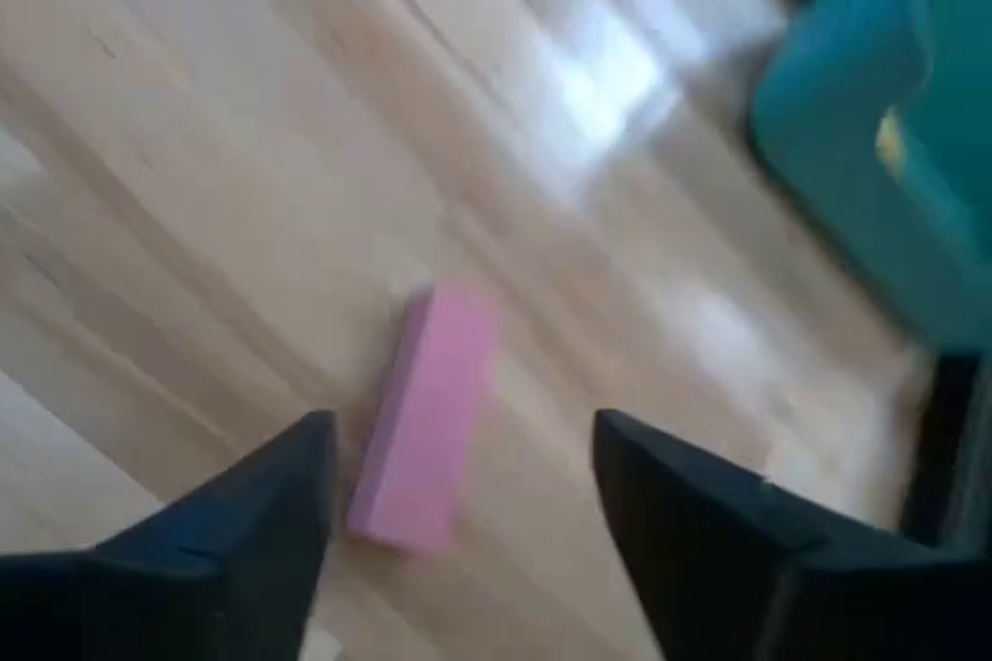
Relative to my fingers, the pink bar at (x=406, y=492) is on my left.
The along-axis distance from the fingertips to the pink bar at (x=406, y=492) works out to 45 mm.
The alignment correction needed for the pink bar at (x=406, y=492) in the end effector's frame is 13 mm left and 45 mm down.
